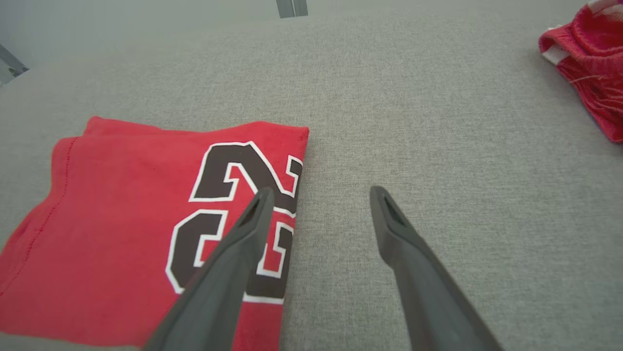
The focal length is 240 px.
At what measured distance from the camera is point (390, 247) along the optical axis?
3.27 inches

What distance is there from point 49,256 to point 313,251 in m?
0.18

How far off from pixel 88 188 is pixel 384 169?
0.22 m

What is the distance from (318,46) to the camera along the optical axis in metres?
0.27

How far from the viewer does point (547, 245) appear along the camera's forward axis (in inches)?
5.33

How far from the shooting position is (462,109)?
0.19m

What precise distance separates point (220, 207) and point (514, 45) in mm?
313

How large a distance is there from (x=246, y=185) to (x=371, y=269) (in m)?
0.09

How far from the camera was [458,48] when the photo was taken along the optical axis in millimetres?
240

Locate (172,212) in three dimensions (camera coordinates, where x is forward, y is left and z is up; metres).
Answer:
(0.145, 0.084, -0.024)

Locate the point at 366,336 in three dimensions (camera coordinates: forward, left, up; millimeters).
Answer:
(128, -30, -88)

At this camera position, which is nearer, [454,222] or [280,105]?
[454,222]

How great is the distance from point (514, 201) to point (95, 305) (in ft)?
0.87

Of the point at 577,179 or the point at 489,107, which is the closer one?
the point at 577,179

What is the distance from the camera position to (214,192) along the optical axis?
0.470 feet

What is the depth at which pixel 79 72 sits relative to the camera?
0.34 m

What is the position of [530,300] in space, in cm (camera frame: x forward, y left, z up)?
(12.5, -11.9, -6.9)

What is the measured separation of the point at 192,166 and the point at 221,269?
10.8cm

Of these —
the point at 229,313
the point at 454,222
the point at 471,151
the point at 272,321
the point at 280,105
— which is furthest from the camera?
the point at 280,105

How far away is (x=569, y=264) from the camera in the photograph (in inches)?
5.09

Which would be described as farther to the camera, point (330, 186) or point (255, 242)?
point (330, 186)

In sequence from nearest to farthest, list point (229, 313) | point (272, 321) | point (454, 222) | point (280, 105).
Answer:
point (229, 313), point (272, 321), point (454, 222), point (280, 105)

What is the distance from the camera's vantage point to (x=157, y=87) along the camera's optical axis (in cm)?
27.0
